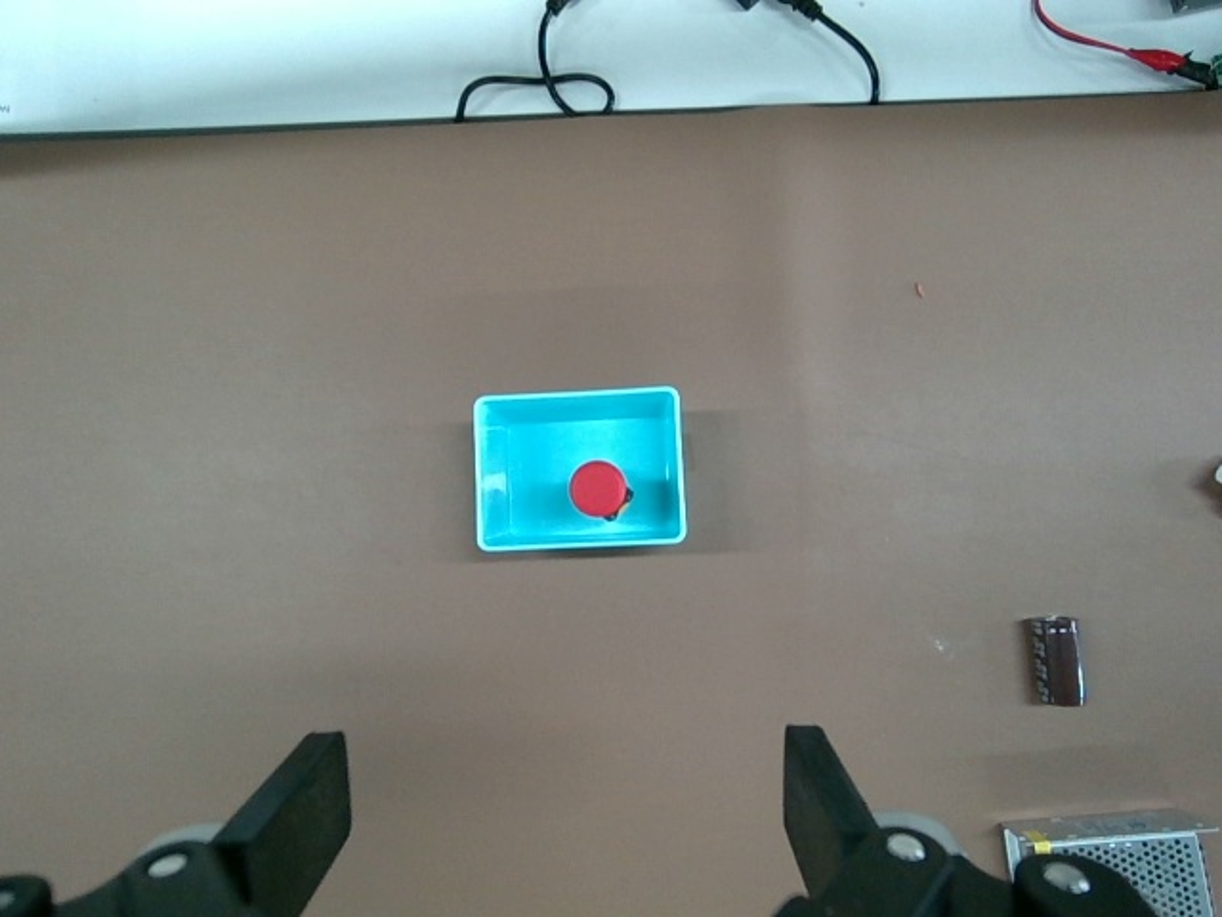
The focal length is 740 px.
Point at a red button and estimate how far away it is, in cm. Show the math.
Pixel: (598, 490)
Endpoints: (569, 490), (629, 490)
Span in pixels = 629 - 569 = 60 px
Physical span ≈ 4.0 cm
Depth = focal length * physical span / span in pixels = 740 * 4.0 / 60 = 49.3 cm
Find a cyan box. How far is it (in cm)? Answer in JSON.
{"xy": [501, 478], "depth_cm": 57.1}
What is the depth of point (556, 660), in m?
0.567
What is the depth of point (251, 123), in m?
0.626
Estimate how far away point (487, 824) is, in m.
0.556
